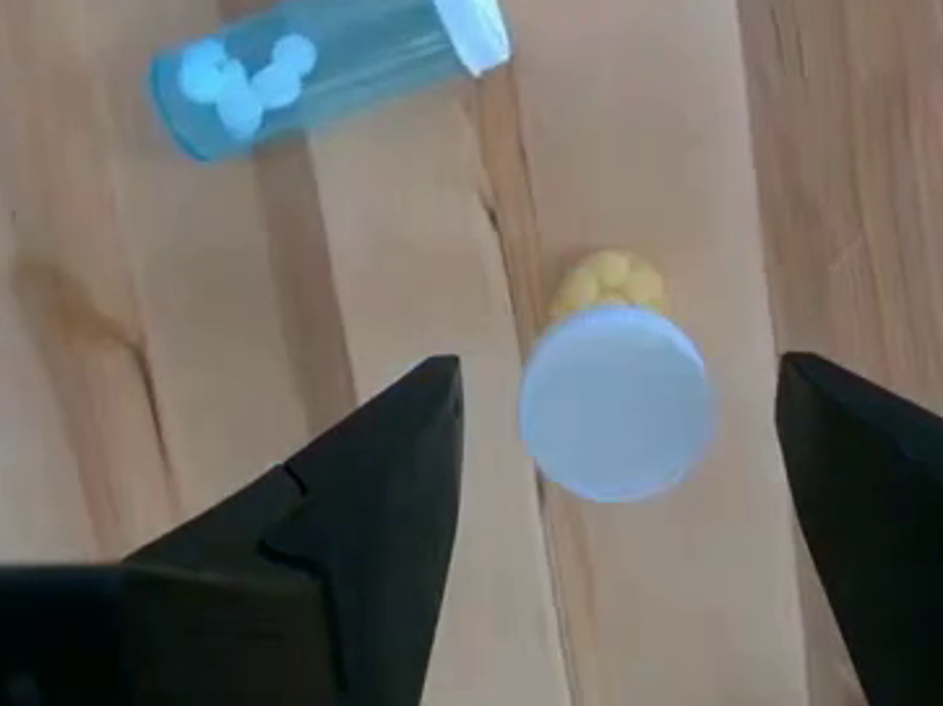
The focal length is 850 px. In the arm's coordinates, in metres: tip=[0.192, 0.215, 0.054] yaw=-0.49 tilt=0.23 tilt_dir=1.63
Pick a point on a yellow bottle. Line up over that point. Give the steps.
Yellow bottle: pixel (613, 420)
Going straight down, the gripper lands at: (635, 382)
Offset right in the picture ≈ -0.003 m
Offset up in the picture ≈ -0.005 m
Picture right, in the arm's axes = (cos(yaw), sin(yaw)) = (cos(-0.49), sin(-0.49)) = (0.882, -0.471)
Picture up, in the arm's axes = (-sin(yaw), cos(yaw)) = (0.471, 0.882)
Move = offset right × picture right + offset up × picture up = -0.003 × (0.882, -0.471) + (-0.005) × (0.471, 0.882) = (-0.005, -0.003) m
Target = tip + move = (0.192, 0.215) + (-0.005, -0.003) = (0.187, 0.212) m
Distance to move = √((-0.005)² + (-0.003)²) = 0.006 m
Lined up before moving (within 0.02 m)? 0.006 < 0.02, so yes
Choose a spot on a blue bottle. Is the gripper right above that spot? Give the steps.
Blue bottle: pixel (329, 40)
Going straight down, the gripper lands at: (635, 382)
Offset right in the picture ≈ -0.059 m
Offset up in the picture ≈ 0.048 m
Picture right, in the arm's axes = (cos(yaw), sin(yaw)) = (cos(-0.49), sin(-0.49)) = (0.882, -0.471)
Picture up, in the arm's axes = (-sin(yaw), cos(yaw)) = (0.471, 0.882)
Move = offset right × picture right + offset up × picture up = -0.059 × (0.882, -0.471) + 0.048 × (0.471, 0.882) = (-0.029, 0.070) m
Target = tip + move = (0.192, 0.215) + (-0.029, 0.070) = (0.163, 0.285) m
Distance to move = √((-0.029)² + 0.070²) = 0.076 m
Lined up (within 0.02 m)? 0.076 ≥ 0.02, so no
